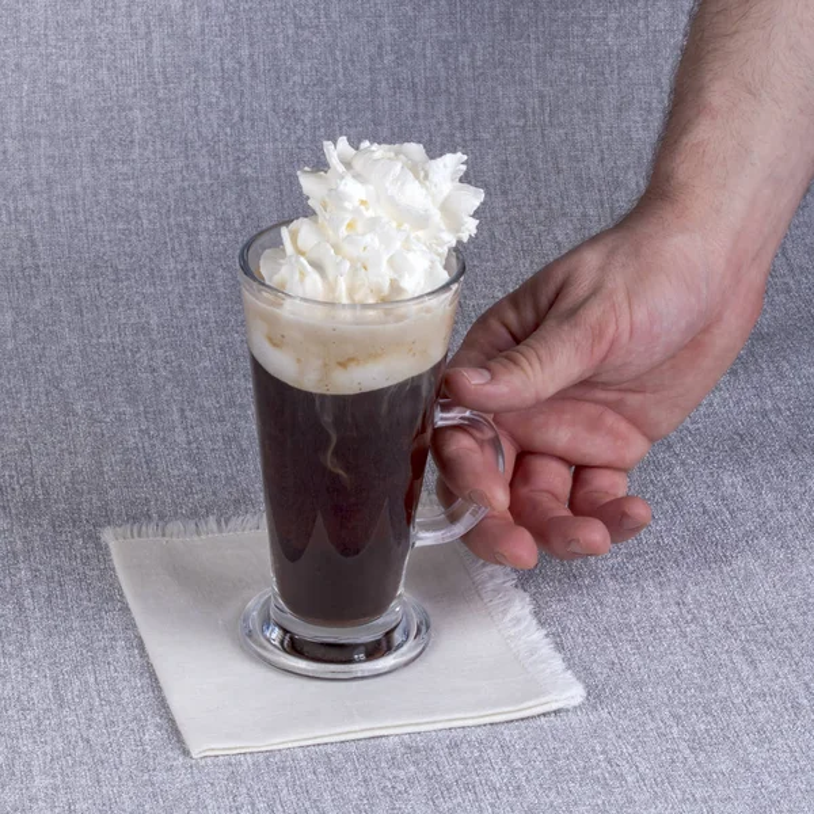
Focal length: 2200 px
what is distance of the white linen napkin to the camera 75.2 centimeters.
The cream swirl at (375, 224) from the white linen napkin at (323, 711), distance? 16.9 centimeters.
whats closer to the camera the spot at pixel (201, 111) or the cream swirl The cream swirl.
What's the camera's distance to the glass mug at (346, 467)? 74.3 centimeters.
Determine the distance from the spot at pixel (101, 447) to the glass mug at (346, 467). 20.7 centimeters.
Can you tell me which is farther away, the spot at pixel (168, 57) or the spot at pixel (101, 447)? The spot at pixel (168, 57).
